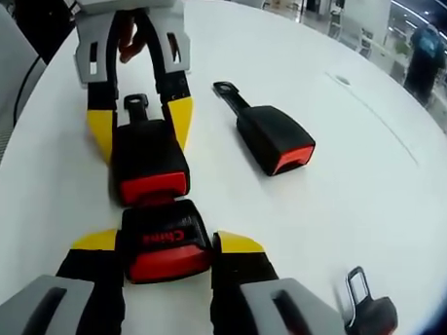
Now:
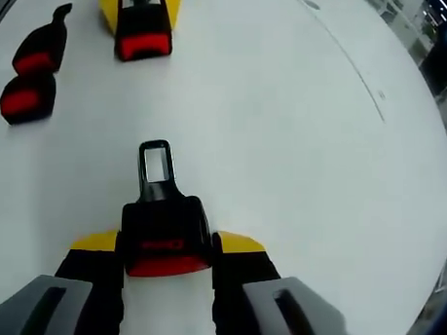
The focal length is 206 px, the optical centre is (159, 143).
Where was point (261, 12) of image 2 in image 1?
[323, 105]
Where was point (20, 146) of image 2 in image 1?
[175, 312]
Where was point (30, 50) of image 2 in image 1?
[153, 168]
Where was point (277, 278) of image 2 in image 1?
on the gripper
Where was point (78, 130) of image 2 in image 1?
hidden
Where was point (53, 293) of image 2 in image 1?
on the gripper
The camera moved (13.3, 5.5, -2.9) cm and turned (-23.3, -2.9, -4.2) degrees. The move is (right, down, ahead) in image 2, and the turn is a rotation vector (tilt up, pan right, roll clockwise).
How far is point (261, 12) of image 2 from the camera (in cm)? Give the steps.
In image 1: (323, 105)
Lens distortion: too large to triangulate
Estimated depth ~ 22.0 cm
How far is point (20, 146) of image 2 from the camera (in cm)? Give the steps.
In image 1: (175, 312)
Lens distortion: too large to triangulate
Estimated depth ~ 15.5 cm
